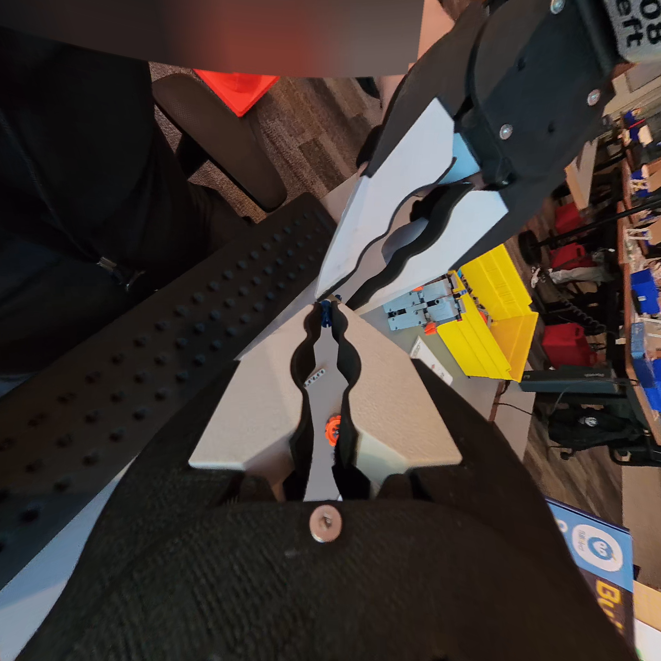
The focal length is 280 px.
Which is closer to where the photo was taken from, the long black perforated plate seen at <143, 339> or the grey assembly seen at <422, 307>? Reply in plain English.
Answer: The long black perforated plate, I think.
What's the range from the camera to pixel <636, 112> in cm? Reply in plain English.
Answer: It's 444.0 centimetres away.
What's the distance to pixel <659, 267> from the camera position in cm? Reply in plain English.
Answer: Estimated at 247.9 centimetres.
